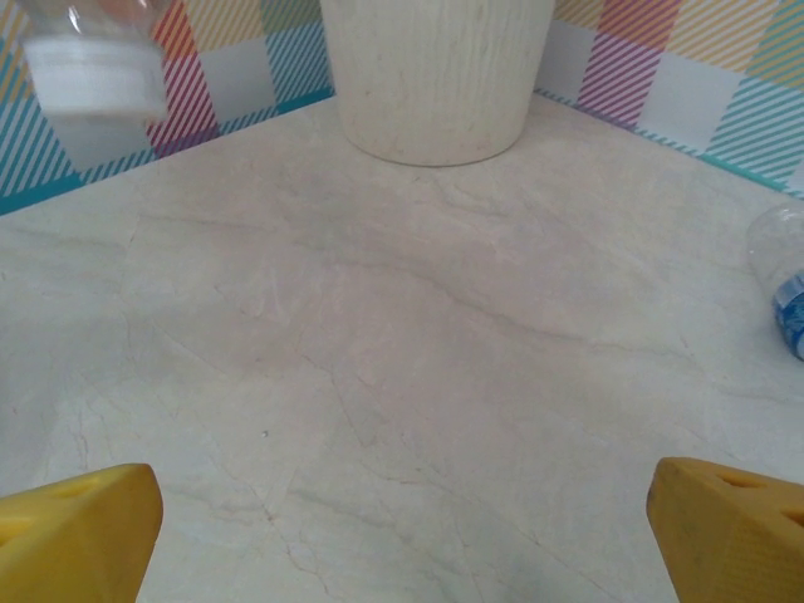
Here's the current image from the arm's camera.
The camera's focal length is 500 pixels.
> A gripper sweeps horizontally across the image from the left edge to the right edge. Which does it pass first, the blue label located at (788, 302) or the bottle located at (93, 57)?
the bottle
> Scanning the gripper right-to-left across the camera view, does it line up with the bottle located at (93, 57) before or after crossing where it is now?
after
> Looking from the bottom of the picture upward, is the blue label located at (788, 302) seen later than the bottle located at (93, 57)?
no
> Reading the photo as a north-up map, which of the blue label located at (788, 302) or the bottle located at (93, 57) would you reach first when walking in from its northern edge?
the bottle
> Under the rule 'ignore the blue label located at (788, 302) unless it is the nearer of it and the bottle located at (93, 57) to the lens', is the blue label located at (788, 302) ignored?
yes
